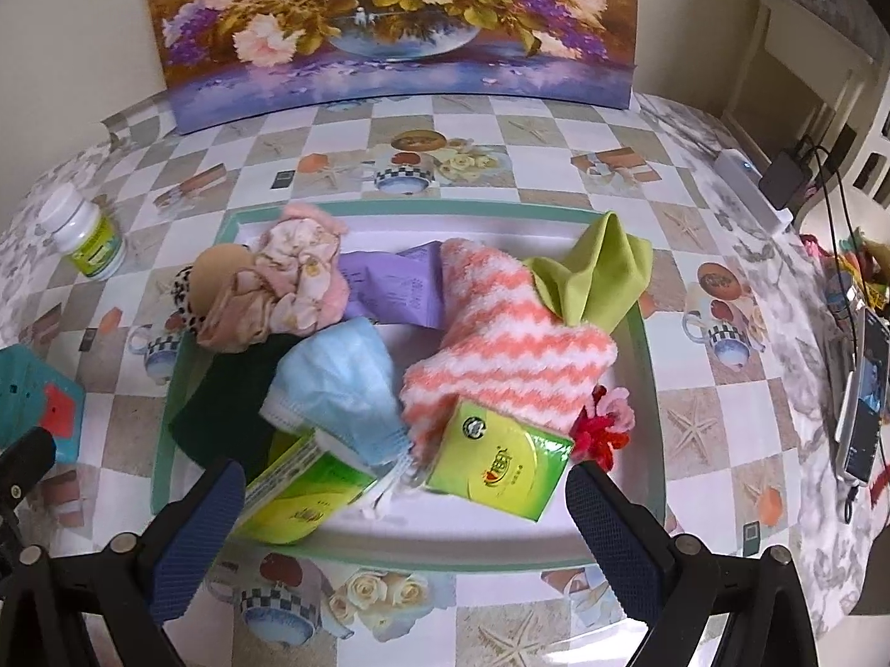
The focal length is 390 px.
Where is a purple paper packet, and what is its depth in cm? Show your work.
Position in the image: (393, 288)
Edge pixels: (390, 252), (393, 323)
Apparent size = √((393 - 390)² + (323 - 252)²) = 71 px
Physical size ≈ 4.1 cm
Depth = focal length × physical size / apparent size = 390 × 4.1 / 71 = 22.5 cm
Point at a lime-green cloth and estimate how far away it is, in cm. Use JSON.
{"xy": [599, 280], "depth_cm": 18.7}
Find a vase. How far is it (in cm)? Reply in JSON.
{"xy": [389, 36], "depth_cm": 32.5}
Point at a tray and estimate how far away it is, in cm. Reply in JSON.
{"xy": [428, 532], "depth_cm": 19.5}
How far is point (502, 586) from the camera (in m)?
0.179
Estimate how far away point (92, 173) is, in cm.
41.7
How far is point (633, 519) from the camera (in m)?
0.071
